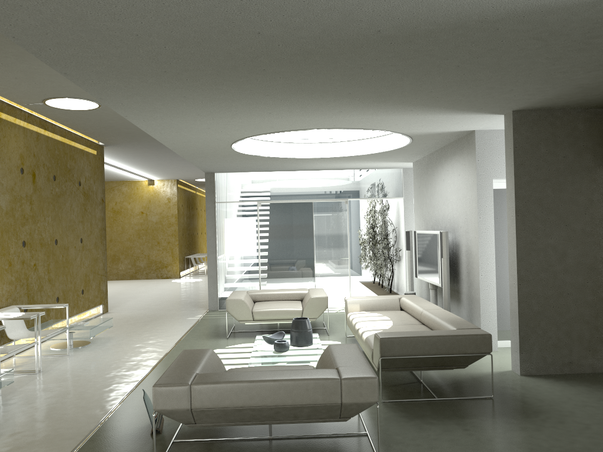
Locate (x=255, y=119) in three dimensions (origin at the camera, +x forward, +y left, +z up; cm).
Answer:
(539, 47, 110)

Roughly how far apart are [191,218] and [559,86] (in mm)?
16748

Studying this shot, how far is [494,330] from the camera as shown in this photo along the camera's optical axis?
20.9ft

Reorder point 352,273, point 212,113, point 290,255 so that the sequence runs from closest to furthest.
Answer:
point 212,113, point 290,255, point 352,273

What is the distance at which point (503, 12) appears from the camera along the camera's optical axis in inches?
111

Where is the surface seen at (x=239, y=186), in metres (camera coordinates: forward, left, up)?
(10.25, 1.22, 0.77)

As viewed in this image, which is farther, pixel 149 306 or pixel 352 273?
pixel 352 273

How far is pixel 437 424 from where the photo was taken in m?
4.08

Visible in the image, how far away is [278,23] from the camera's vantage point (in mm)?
2897

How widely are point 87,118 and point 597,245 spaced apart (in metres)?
6.95

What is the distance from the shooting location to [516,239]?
532 centimetres

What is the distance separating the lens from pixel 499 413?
428cm

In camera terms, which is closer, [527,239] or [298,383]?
[298,383]

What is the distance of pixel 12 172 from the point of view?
22.6 feet

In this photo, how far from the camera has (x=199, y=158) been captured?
8.21 metres

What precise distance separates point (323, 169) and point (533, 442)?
23.4 feet

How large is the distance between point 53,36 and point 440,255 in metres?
5.54

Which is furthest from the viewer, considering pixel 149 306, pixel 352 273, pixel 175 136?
pixel 352 273

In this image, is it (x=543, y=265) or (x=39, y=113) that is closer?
(x=543, y=265)

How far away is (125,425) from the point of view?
4.25m

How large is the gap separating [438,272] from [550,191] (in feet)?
7.56

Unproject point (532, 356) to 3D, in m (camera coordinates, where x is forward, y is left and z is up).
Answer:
(5.32, -2.35, -1.33)

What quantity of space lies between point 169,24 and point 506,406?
3.93m
